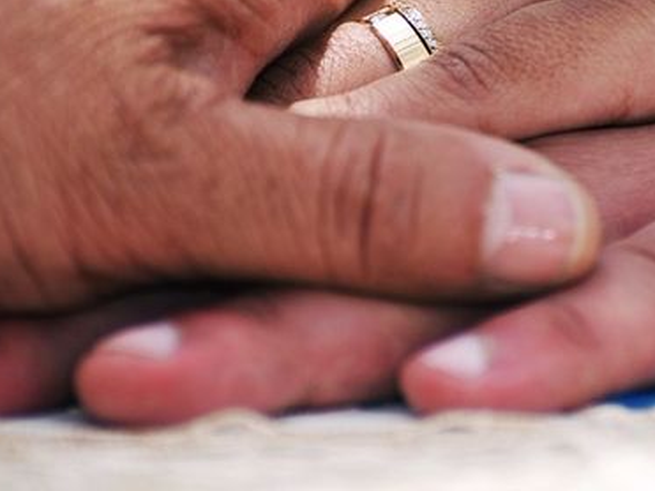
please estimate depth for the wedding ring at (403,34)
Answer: 13.1 inches.
